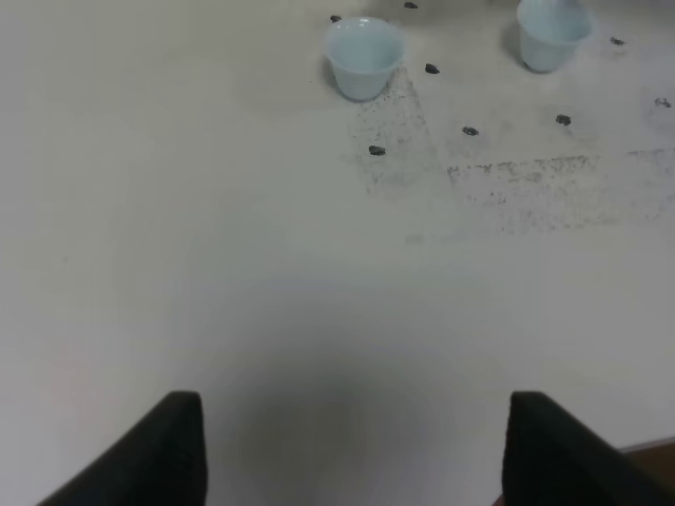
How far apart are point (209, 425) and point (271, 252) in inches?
4.36

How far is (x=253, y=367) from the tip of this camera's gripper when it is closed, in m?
0.236

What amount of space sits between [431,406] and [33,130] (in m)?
0.320

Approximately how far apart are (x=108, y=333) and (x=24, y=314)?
0.049 meters

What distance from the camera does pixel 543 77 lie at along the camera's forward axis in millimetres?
486

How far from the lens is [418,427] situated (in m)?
0.339

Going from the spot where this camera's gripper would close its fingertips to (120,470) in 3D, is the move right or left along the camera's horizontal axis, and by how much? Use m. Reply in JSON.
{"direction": "left", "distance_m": 0.035}

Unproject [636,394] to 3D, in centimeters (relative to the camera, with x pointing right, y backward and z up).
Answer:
(16.1, -35.4, -7.6)

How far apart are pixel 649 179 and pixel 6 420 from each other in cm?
41.5

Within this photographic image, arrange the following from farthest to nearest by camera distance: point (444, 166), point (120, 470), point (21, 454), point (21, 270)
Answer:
point (444, 166)
point (21, 270)
point (21, 454)
point (120, 470)

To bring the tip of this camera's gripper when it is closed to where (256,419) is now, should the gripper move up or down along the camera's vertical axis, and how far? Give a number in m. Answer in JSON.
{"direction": "down", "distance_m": 0.055}

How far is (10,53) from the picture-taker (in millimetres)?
477

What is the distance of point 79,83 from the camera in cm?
46.3

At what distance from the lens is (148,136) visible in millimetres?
438

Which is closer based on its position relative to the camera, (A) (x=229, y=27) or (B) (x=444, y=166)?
(B) (x=444, y=166)

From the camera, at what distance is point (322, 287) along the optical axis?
381mm

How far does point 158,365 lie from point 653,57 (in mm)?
433

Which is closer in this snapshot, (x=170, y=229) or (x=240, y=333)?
(x=240, y=333)

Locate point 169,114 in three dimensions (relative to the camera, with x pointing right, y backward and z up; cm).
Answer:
(-12.2, -45.1, 10.0)

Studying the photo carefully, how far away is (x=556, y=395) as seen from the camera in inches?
13.88

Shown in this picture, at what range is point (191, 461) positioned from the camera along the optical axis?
11.0 centimetres

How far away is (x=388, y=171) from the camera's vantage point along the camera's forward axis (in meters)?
0.430

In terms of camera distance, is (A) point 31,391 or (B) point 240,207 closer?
(A) point 31,391

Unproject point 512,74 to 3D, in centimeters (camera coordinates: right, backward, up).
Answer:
(12.7, -48.6, 13.8)

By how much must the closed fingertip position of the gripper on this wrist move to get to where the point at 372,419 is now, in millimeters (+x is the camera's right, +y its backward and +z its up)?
(12, -216, -56)

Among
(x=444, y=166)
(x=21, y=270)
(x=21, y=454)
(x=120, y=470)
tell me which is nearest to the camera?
(x=120, y=470)

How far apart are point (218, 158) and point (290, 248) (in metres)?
0.087
